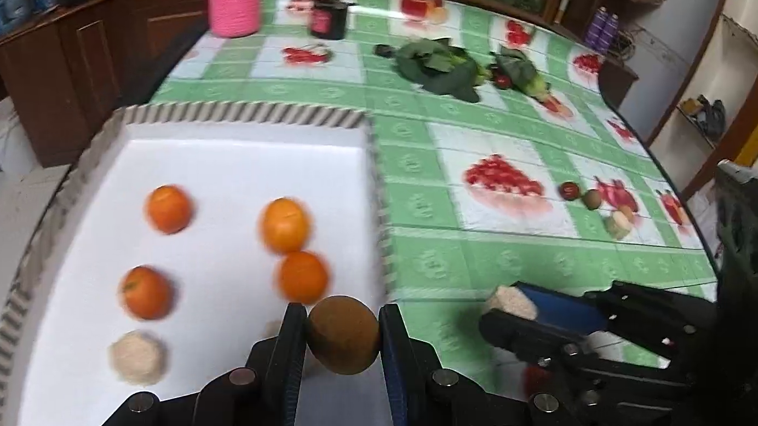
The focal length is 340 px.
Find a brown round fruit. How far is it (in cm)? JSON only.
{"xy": [343, 327], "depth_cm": 10.7}
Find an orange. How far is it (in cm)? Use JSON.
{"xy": [285, 224], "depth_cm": 19.5}
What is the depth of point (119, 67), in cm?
105.2
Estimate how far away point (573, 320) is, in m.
0.14
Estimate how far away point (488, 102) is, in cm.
38.6
